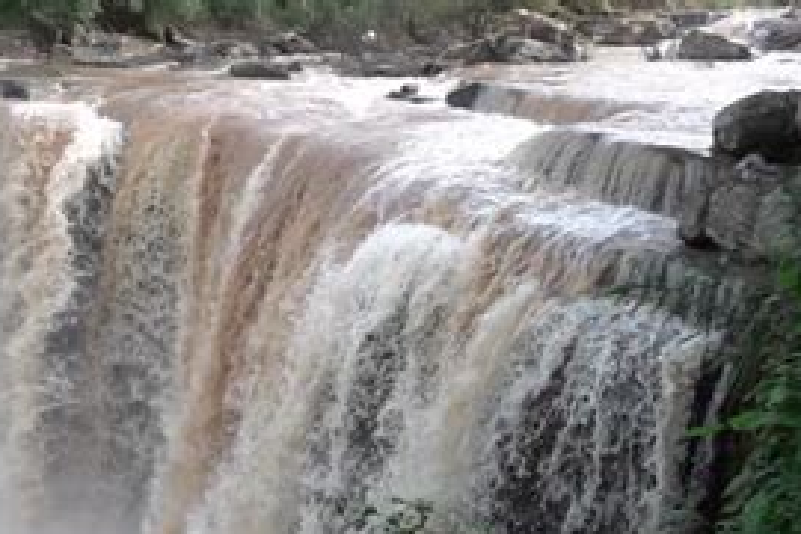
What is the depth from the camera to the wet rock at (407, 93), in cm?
1122.7
